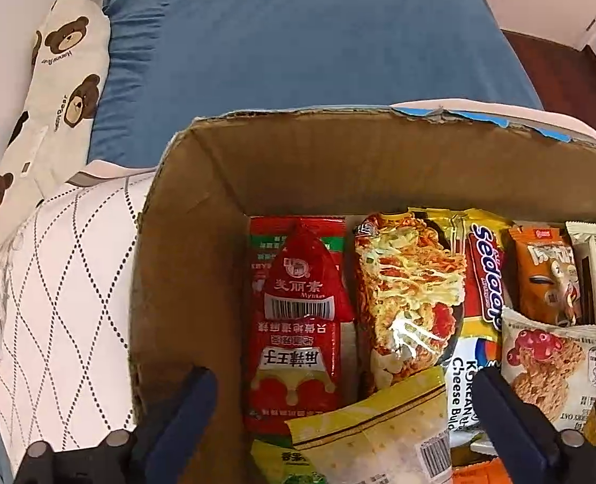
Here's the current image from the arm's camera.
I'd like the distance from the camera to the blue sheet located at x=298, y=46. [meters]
0.711 m
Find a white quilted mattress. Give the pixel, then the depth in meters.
x=68, y=286, 0.220 m
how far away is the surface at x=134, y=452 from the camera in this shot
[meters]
0.063 m
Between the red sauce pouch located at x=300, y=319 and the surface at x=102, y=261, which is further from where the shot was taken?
The surface at x=102, y=261
